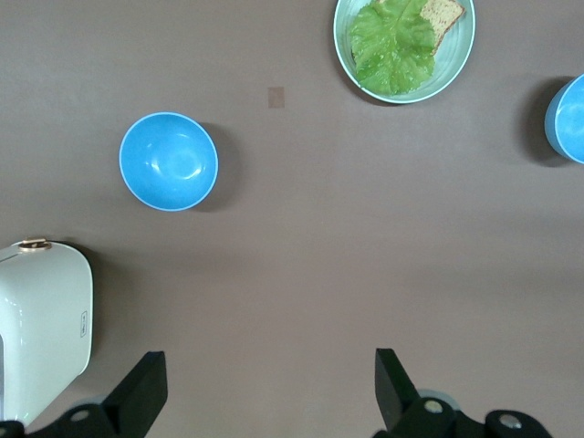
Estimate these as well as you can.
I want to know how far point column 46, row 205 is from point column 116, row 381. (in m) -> around 0.319 meters
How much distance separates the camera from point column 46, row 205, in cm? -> around 54.5 centimeters
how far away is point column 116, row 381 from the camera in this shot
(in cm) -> around 60.8 centimeters
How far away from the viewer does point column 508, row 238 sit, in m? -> around 0.576 meters
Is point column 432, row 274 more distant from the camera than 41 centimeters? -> yes
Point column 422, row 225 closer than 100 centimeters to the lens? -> yes
